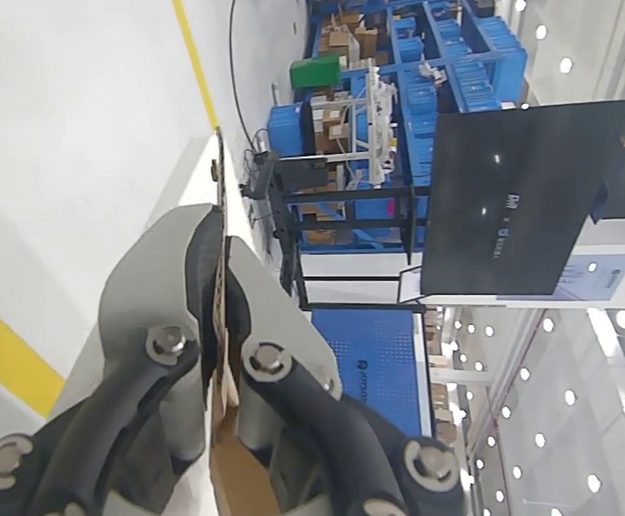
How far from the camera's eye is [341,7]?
5.520 metres

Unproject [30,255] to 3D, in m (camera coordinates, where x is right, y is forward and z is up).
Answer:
(-0.628, 0.878, 0.004)

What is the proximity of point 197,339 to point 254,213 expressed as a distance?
274.2 centimetres

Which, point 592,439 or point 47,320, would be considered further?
point 592,439

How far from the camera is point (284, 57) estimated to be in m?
3.910

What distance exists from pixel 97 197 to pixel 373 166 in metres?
2.052

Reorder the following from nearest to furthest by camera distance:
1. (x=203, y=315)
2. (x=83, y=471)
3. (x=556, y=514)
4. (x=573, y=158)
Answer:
(x=83, y=471), (x=203, y=315), (x=573, y=158), (x=556, y=514)

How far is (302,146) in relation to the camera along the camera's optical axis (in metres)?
3.210

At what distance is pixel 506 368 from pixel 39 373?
21.833ft

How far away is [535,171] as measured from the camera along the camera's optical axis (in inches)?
96.22

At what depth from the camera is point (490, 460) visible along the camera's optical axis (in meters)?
6.736

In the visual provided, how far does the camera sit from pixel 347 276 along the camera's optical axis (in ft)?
12.773

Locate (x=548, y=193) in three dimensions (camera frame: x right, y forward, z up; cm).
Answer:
(123.1, 252.9, 34.3)

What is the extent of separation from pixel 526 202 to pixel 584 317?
360.6 cm

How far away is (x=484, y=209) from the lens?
2.650 meters

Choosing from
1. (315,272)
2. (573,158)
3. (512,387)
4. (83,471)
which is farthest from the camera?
(512,387)

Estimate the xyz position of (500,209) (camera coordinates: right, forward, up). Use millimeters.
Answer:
(1033, 2633, 270)

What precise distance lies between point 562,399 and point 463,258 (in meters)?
3.839

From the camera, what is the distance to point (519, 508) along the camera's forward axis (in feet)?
20.297

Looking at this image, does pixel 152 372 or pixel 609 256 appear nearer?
pixel 152 372

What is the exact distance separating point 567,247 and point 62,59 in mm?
2783

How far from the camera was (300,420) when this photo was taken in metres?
0.079

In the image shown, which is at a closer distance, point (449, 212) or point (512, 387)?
point (449, 212)
